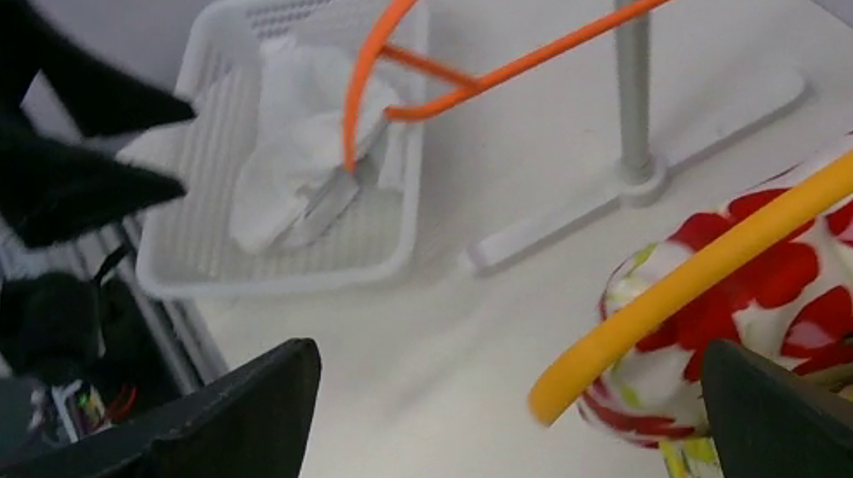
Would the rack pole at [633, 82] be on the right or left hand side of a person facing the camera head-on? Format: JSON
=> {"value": "left"}
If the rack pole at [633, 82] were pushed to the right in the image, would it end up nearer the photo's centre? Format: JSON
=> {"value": "no"}
